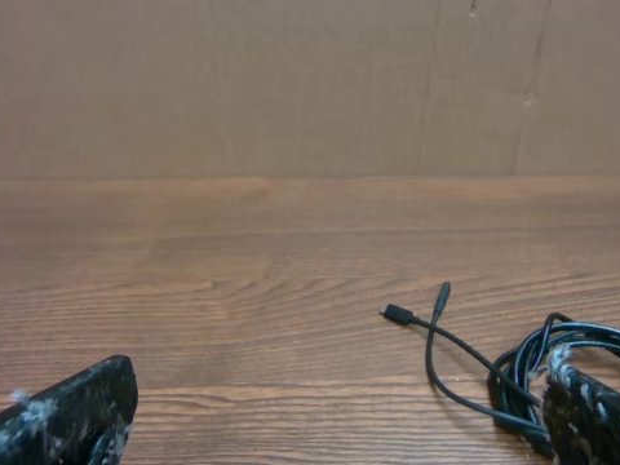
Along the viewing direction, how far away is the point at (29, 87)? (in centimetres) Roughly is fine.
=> The depth is 56 cm.
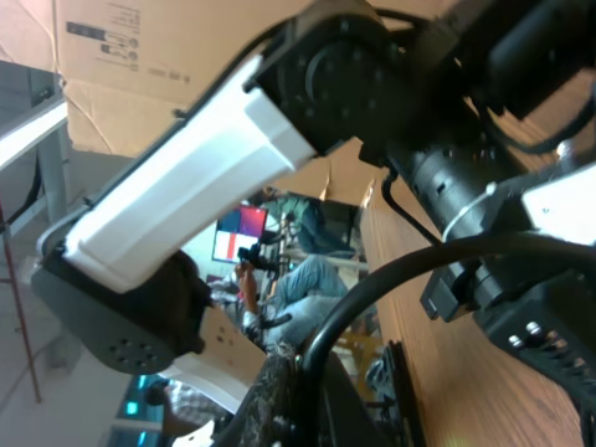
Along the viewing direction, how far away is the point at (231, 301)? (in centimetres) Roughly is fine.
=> The depth is 237 cm.
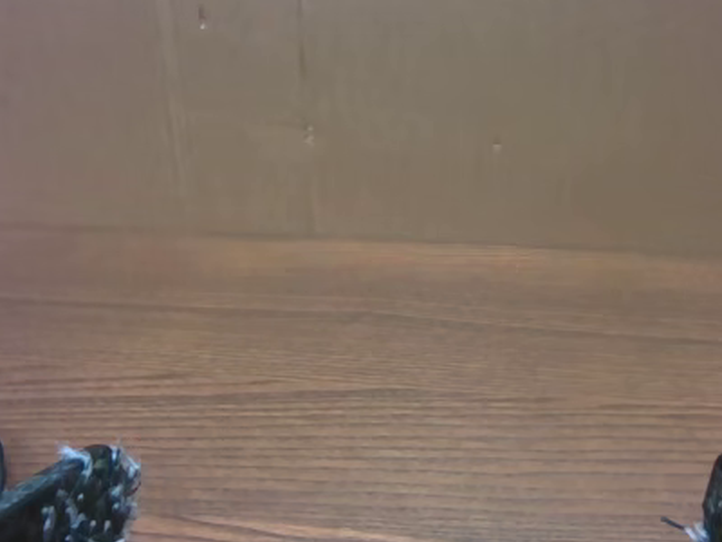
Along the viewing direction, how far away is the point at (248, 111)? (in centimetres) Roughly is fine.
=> The depth is 61 cm.
